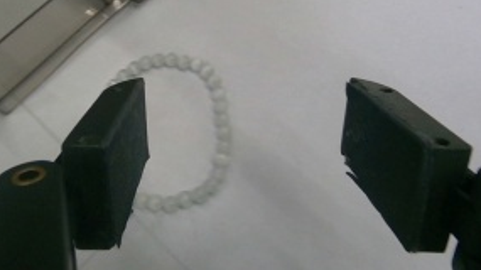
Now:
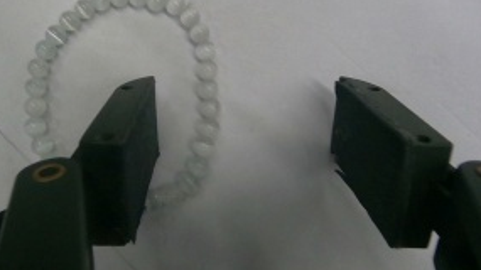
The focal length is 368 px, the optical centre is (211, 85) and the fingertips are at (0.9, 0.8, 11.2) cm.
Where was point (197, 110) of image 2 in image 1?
[215, 135]
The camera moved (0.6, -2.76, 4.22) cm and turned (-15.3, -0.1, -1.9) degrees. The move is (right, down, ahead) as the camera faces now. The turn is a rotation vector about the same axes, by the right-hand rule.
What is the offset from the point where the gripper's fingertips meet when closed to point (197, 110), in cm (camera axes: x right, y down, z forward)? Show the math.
In image 1: (215, 135)
Lens distortion: small
Corrected for the turn = (215, 135) rotated by (15.3, 0.1, 1.9) degrees = (216, 36)
Shift in y = 36 − 110 = -74 px
Pixels from centre = 36 − 85 = -49 px
Depth = (focal length × move down − pixels from centre × move ahead) ÷ shift = (368 × (-2.76) − (-49) × 4.22) ÷ (-74) = (-1015.68 − (-206.78)) ÷ (-74) = -808.9 ÷ (-74) = 10.9 cm
Right of the camera = (x − centre x) × depth ÷ focal length = (197 − 211) × 10.9 ÷ 368 = -0.4 cm
Down from the camera = (y − centre y) × depth ÷ focal length = (110 − 85) × 10.9 ÷ 368 = 0.7 cm
From the fingertips = (right, down, depth) − fingertips = (-0.4, 0.7, 10.9) − (0.9, 0.8, 11.2) = (-1.3, -0.1, -0.3) cm
Between the fingers? yes
